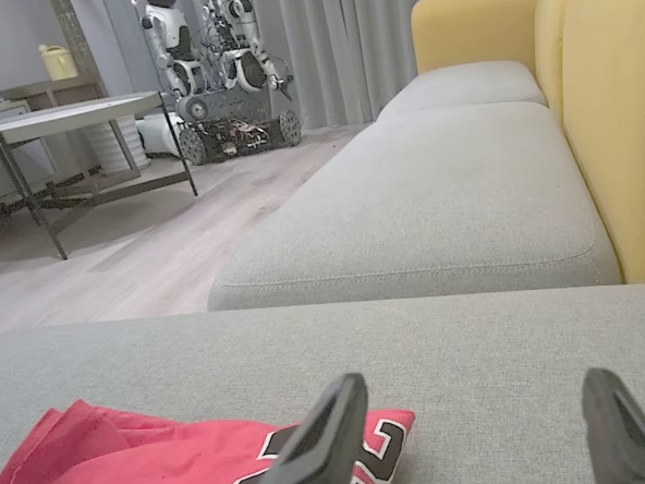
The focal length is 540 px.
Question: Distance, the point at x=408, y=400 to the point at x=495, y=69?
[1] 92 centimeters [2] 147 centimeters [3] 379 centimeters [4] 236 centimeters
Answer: [4]

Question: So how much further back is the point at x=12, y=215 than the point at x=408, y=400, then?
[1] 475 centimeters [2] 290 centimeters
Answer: [2]

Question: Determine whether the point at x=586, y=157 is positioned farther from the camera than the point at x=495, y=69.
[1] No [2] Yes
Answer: [1]

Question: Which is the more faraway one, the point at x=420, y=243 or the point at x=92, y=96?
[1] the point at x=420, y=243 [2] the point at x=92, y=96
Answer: [2]

